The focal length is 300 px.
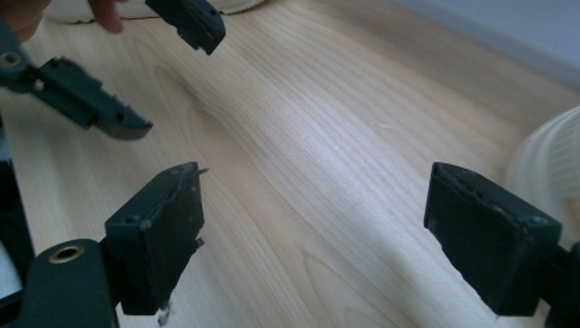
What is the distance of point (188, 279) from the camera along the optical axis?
156 millimetres

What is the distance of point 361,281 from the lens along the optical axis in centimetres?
14.0

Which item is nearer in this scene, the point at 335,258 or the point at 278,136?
the point at 335,258

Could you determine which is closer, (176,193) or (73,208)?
(176,193)

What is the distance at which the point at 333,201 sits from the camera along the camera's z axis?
0.159 m

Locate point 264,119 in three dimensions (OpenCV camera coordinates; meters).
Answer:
(-0.016, -0.028, 0.192)

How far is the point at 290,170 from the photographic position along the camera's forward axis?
0.172m

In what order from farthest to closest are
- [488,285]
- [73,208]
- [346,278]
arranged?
[73,208] > [346,278] > [488,285]

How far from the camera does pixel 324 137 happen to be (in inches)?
6.99

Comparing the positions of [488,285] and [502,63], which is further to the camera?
[502,63]

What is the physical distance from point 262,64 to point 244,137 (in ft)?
0.197

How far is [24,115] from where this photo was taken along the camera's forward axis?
24.4cm

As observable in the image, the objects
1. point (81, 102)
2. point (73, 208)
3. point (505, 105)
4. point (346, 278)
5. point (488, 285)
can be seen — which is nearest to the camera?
point (488, 285)

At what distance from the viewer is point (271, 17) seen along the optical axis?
0.236 meters

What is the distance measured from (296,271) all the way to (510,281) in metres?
0.097

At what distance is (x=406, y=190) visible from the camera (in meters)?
0.154

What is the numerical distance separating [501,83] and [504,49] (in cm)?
2.3

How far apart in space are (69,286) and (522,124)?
0.645 ft

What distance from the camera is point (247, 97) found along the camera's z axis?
20.3 centimetres

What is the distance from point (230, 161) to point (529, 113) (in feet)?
0.545

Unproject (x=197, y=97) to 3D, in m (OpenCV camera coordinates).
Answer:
(-0.065, -0.047, 0.213)

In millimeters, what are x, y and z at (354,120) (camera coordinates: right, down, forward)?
(38, -25, 179)

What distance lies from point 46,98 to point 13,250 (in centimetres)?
14.9
